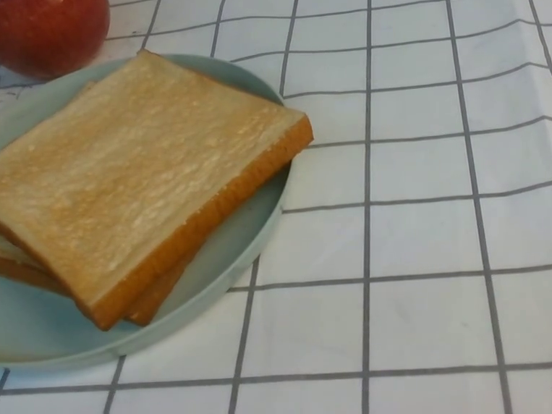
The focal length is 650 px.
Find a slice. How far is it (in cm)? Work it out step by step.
Location: (111, 188)
Edge pixels: (30, 256), (223, 84)
Size in pixels = √((223 − 30)² + (256 − 84)²) = 259 px
Physical size ≈ 11.1 cm
Depth = focal length × physical size ÷ size in pixels = 650 × 11.1 ÷ 259 = 27.9 cm
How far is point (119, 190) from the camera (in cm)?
26.7
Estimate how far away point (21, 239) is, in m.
0.254
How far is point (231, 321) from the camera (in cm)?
25.9
